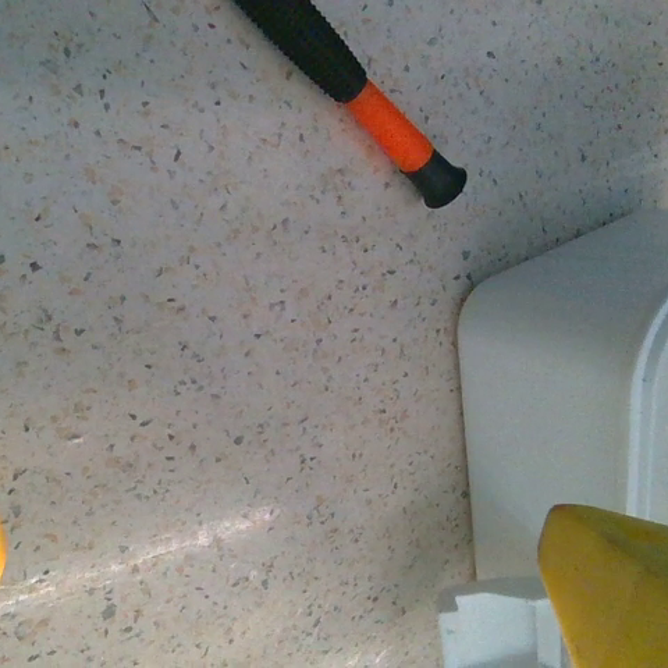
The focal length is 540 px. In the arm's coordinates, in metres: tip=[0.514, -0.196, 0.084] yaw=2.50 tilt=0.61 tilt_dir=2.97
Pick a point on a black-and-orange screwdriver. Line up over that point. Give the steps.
Black-and-orange screwdriver: at (294, 24)
Where the gripper would land: (139, 413)
Offset right in the image: about 0.042 m
Offset up in the image: about 0.103 m
Image right, in the arm's axes = (cos(yaw), sin(yaw)) = (cos(2.50), sin(2.50)) = (-0.801, 0.598)
Image up, in the arm's axes = (-sin(yaw), cos(yaw)) = (-0.598, -0.801)
Move = offset right * image right + offset up * image up = 0.042 * (-0.801, 0.598) + 0.103 * (-0.598, -0.801) = (-0.095, -0.057) m
New position = tip + move = (0.514, -0.196) + (-0.095, -0.057) = (0.419, -0.253) m
Length of the move = sqrt((-0.095)^2 + (-0.057)^2) = 0.111 m
Lined up before moving (within 0.02 m)? 0.111 >= 0.02, so no
